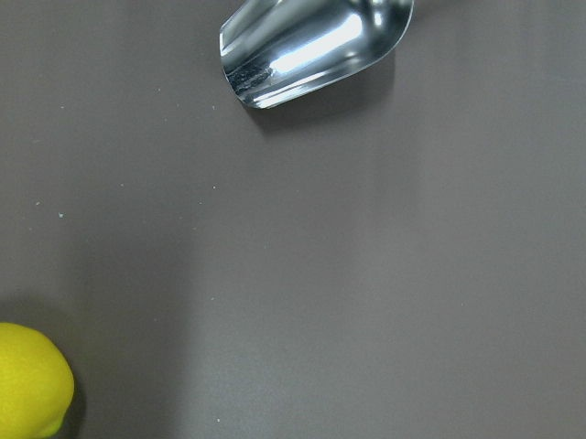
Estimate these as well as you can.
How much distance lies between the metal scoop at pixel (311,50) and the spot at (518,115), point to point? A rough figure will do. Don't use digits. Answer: Eighteen centimetres
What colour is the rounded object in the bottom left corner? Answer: yellow
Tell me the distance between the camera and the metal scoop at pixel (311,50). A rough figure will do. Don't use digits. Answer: Thirty-one centimetres
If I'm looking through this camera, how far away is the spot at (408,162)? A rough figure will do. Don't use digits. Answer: Thirty-four centimetres
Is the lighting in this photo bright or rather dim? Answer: rather dim
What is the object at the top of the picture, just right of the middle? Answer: a shiny metal scoop
